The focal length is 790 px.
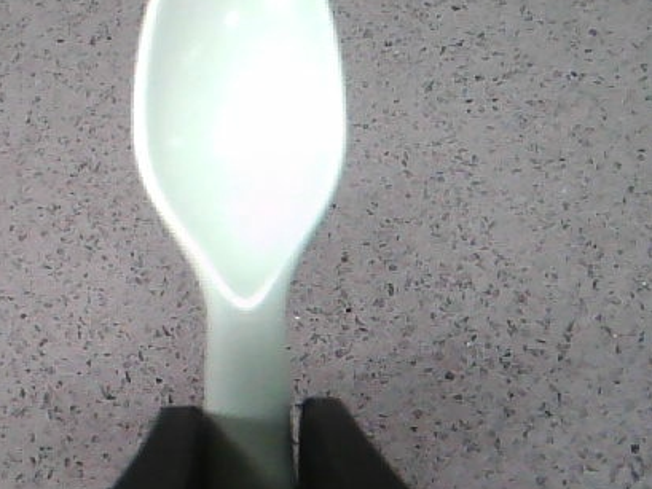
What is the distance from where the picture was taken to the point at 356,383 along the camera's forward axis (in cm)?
27.3

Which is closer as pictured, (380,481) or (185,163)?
(380,481)

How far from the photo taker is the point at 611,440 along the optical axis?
0.873 ft

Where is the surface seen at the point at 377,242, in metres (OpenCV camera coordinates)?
(0.019, 0.000, 0.293)

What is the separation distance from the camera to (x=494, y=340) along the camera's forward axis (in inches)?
10.99

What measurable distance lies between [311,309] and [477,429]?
0.068 metres

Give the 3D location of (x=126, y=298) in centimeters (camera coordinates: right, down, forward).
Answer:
(-7.3, 2.0, 28.5)

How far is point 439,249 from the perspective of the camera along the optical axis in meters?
0.292

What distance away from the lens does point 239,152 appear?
0.124 m

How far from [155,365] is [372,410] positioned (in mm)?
77

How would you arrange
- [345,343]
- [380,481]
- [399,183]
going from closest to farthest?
[380,481], [345,343], [399,183]

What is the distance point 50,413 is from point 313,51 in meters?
0.195

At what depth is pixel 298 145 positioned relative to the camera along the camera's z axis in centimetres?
12.4

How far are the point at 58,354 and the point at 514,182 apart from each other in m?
0.178

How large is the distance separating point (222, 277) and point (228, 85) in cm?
3.1

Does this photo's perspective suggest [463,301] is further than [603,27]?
No

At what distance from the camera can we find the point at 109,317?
11.11 inches

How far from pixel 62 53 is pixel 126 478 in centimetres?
27.5

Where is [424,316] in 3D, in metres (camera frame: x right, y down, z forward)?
(0.034, 0.025, 0.282)

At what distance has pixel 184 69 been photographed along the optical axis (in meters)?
0.122

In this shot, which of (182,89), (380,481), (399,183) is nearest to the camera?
(380,481)

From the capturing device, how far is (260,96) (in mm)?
125

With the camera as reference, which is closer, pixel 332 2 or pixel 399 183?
pixel 399 183
